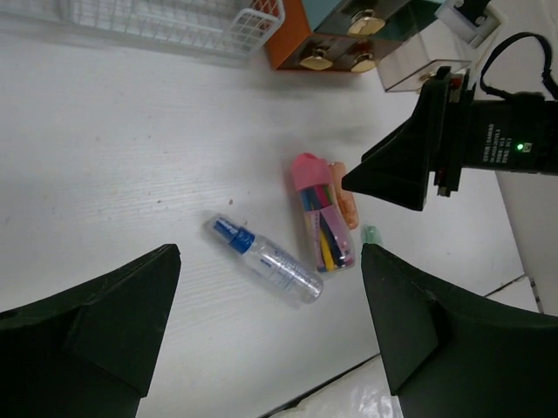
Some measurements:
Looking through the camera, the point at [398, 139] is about 10.8 inches away.
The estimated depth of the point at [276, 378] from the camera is 13.2 inches.
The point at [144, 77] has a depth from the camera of 12.8 inches.
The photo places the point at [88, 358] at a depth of 3.2 inches.
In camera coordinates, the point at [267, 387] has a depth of 12.9 inches.
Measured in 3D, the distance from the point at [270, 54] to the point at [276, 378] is 14.2 inches.
